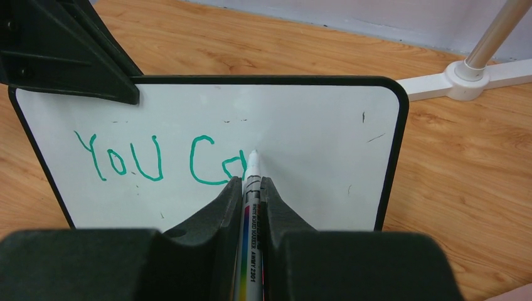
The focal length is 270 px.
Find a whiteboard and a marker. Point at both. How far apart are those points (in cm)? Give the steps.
Whiteboard: at (141, 161), depth ≈ 22.2 cm
Marker: at (248, 277), depth ≈ 9.2 cm
Gap across the image ≈ 10.2 cm
Depth gap = 22.2 - 9.2 = 13.0 cm
Total distance = √(gap across the image² + depth gap²) = √(10.2² + 13.0²) = 16.5 cm
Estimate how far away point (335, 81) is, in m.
0.169
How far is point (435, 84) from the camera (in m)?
0.386
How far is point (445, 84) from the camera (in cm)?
38.3
